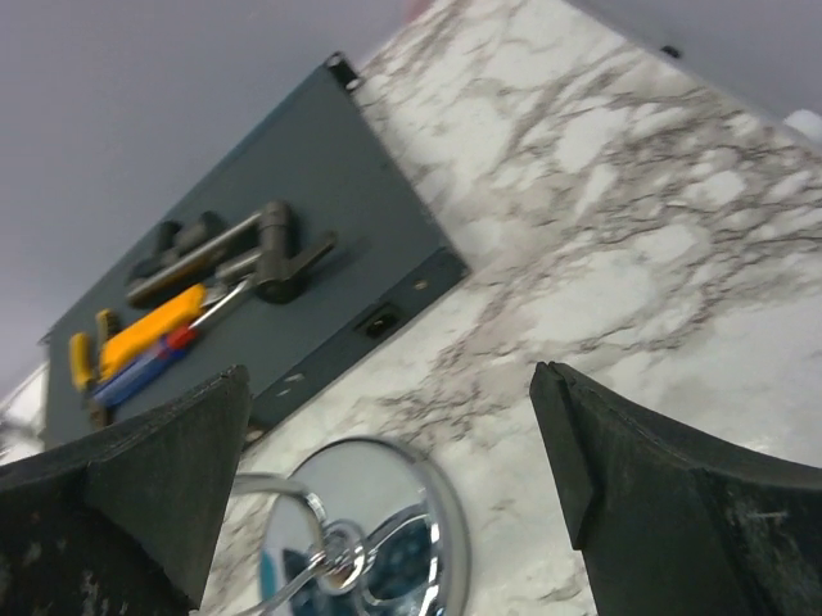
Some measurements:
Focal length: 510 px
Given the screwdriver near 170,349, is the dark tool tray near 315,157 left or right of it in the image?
Right.

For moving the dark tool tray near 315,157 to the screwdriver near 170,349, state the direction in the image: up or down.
Down.

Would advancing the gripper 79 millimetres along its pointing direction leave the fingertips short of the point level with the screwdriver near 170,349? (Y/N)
Y.

